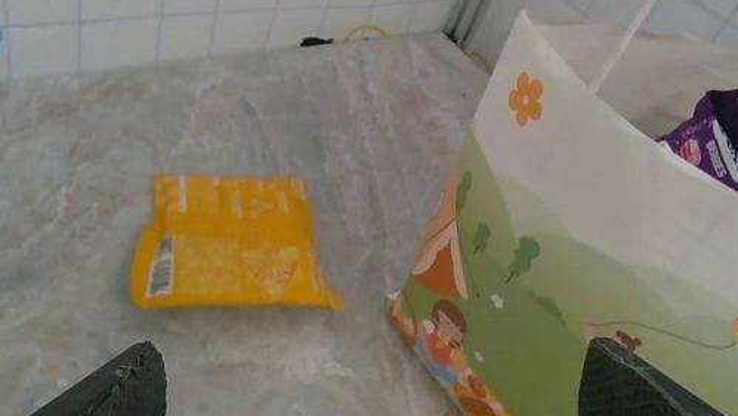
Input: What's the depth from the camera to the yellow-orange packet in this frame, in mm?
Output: 430 millimeters
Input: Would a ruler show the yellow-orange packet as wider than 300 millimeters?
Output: no
